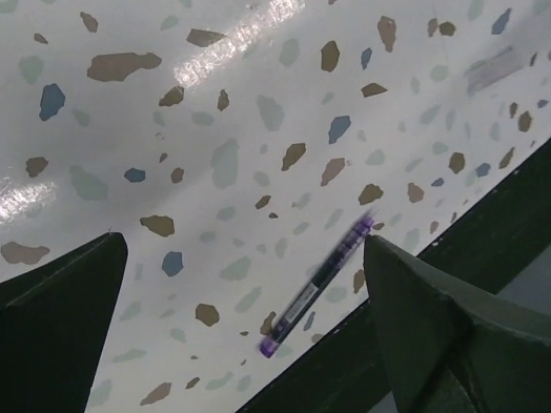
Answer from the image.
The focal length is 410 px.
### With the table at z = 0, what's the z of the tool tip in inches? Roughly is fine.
3in

